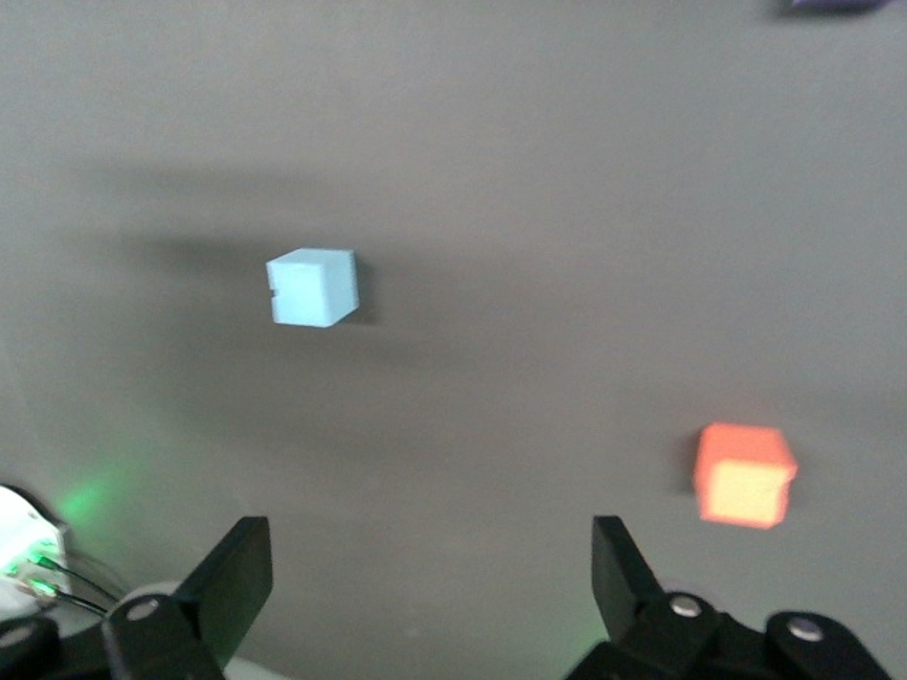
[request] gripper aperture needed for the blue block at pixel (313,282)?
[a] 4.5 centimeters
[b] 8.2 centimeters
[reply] b
